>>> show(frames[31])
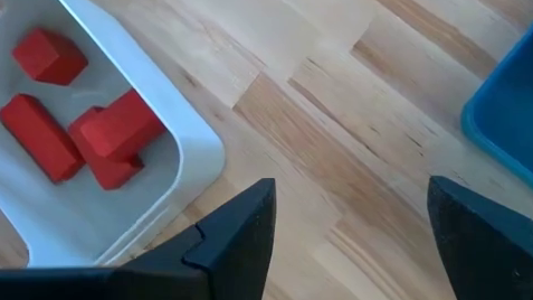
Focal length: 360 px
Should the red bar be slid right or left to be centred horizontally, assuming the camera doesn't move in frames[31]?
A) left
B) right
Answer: B
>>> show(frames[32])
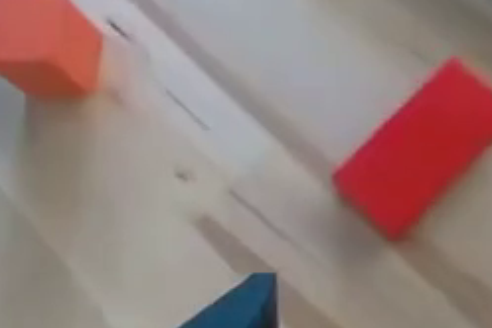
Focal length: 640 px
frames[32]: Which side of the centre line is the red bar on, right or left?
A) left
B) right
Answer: B
